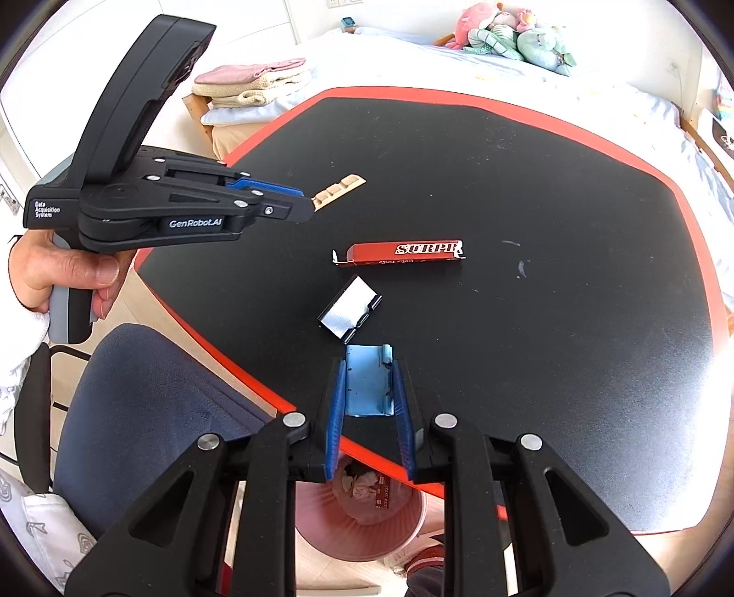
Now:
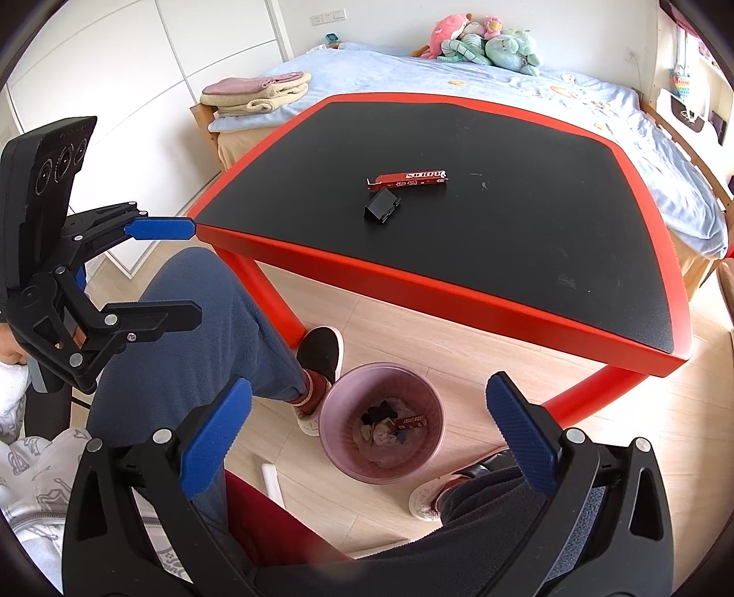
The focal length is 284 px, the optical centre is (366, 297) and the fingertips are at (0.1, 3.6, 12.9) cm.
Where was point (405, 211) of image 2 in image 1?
[387, 309]
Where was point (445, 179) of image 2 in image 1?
[460, 258]
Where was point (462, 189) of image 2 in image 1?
[486, 272]
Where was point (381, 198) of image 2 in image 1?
[348, 299]
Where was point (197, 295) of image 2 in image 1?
[128, 400]
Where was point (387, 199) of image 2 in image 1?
[358, 300]
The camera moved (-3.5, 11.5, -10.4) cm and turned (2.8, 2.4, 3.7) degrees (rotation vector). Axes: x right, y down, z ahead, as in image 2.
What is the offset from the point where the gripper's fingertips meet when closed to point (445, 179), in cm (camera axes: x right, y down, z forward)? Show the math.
In image 1: (460, 258)
Lens distortion: too large to triangulate
Depth by eye ≈ 30.1 cm
Right of the camera ≈ 9.2 cm
Down from the camera ≈ -13.7 cm
From the fingertips = (right, down, depth) − fingertips = (9.2, -13.7, 30.1) − (0.1, 3.6, 12.9) = (9.1, -17.3, 17.2) cm
Is that point where the fingertips would close? no
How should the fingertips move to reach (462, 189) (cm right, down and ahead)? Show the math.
In image 1: (486, 272)
Lens distortion: too large to triangulate
Depth by eye ≈ 30.1 cm
Right of the camera ≈ 11.2 cm
Down from the camera ≈ -12.6 cm
From the fingertips = (right, down, depth) − fingertips = (11.2, -12.6, 30.1) − (0.1, 3.6, 12.9) = (11.1, -16.2, 17.2) cm
Is that point where the fingertips would close? no
